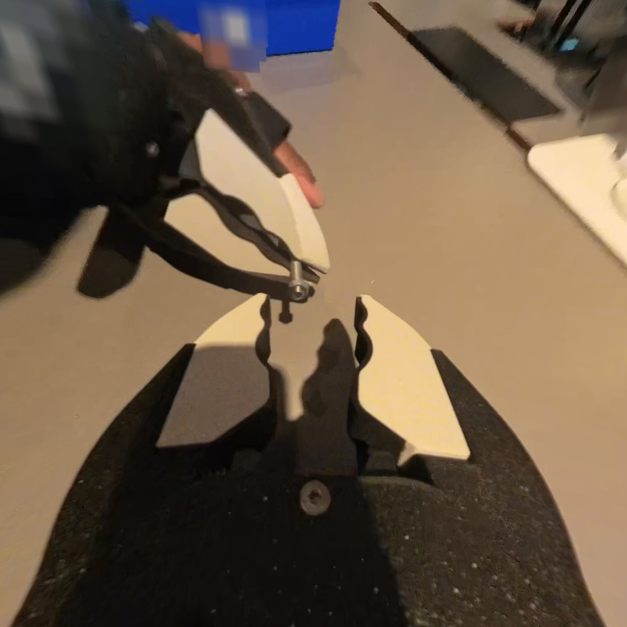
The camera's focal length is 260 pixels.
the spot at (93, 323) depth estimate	180mm
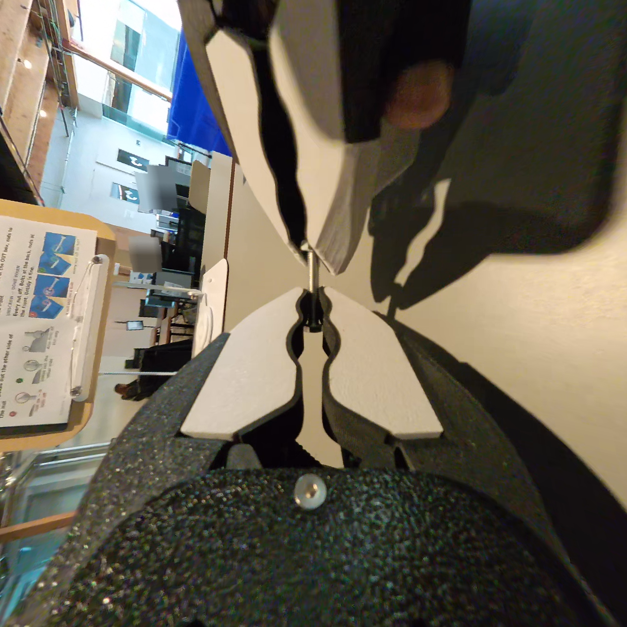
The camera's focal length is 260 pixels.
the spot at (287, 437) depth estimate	73mm
